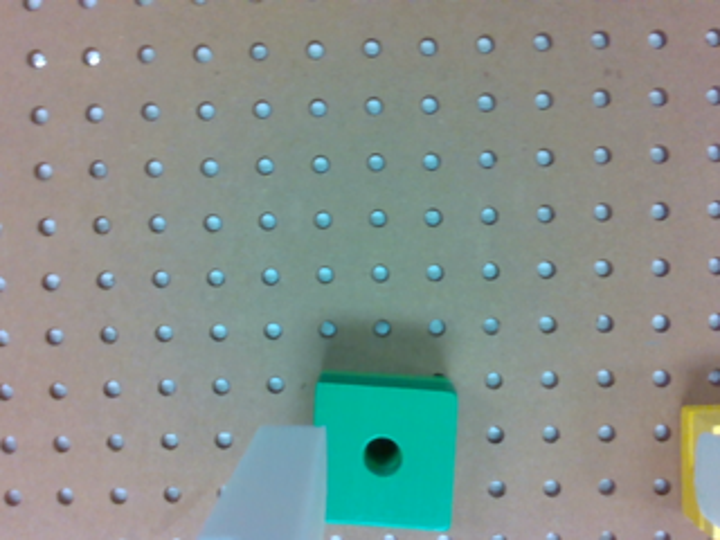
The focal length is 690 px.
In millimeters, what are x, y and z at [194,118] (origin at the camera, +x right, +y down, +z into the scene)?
(-75, -68, 313)

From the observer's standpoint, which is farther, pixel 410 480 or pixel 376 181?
pixel 376 181

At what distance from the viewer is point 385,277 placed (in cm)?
31.7

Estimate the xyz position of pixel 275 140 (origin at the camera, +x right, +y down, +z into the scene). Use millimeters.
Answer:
(-39, -58, 313)

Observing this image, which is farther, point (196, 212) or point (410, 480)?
point (196, 212)

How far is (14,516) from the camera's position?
1.077 feet

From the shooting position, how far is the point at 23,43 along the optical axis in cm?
31.3

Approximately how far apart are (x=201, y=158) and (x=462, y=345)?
14.7 cm

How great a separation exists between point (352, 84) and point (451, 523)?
0.640 ft

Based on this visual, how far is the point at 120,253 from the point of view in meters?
0.32

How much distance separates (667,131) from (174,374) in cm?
24.9

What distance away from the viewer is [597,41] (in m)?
0.31

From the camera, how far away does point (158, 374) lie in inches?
12.66

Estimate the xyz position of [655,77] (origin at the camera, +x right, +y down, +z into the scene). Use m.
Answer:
(0.130, -0.085, 0.308)

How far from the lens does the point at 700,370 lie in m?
0.32

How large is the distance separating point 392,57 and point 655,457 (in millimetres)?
218

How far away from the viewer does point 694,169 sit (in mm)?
310

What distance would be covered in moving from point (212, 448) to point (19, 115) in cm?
17.6

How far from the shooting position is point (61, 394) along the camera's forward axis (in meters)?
0.32

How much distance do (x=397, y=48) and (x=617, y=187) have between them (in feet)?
0.38
